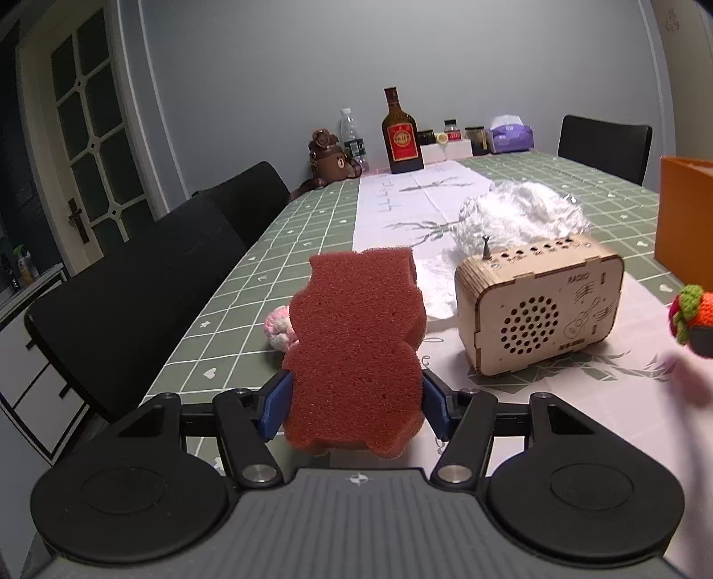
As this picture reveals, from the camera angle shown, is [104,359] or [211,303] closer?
[104,359]

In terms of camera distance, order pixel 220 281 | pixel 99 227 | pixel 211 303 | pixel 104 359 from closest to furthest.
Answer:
pixel 104 359 < pixel 211 303 < pixel 220 281 < pixel 99 227

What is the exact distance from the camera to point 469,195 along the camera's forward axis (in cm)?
57.9

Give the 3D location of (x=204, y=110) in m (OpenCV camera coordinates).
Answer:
(-0.545, -0.661, 0.951)

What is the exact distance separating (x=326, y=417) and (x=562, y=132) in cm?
110.3

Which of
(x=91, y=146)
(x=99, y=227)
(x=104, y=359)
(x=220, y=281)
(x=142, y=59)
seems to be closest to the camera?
(x=104, y=359)

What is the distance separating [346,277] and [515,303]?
0.097 m

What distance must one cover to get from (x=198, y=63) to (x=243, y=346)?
1.131 meters

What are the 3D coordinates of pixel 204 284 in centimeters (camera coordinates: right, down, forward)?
(-22.6, -1.8, 45.3)

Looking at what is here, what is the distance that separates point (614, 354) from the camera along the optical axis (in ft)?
0.608

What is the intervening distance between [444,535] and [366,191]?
2.557 feet

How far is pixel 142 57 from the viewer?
813 mm

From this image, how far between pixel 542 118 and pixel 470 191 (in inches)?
27.60

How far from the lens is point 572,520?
1.53 inches

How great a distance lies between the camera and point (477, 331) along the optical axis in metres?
0.184

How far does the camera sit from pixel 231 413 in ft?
0.286

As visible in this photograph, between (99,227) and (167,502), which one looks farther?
(99,227)

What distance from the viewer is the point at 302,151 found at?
1.033 m

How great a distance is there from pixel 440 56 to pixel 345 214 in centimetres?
72.8

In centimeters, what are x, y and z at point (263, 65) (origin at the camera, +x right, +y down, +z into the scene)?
(-31.6, -77.2, 88.1)

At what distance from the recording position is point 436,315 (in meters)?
0.270

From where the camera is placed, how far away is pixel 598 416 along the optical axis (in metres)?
0.152
